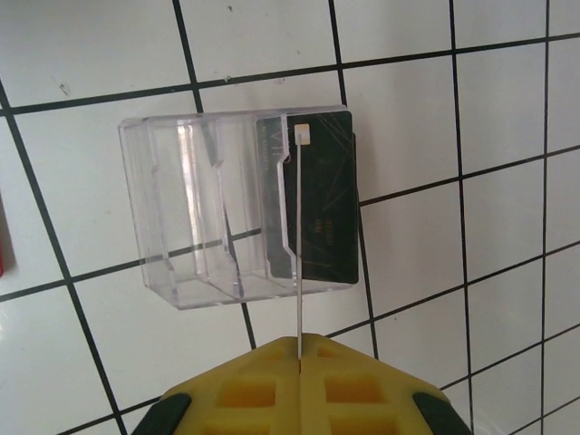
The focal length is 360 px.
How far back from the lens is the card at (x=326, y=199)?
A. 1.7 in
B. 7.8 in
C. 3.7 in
B. 7.8 in
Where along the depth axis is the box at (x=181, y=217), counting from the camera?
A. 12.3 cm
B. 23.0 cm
B. 23.0 cm
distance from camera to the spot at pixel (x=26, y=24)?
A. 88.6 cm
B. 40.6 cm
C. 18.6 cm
C. 18.6 cm
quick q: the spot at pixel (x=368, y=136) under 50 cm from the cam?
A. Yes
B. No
A. Yes
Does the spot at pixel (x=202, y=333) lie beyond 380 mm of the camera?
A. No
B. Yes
A. No
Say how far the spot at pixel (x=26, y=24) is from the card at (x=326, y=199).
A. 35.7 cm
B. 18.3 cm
B. 18.3 cm
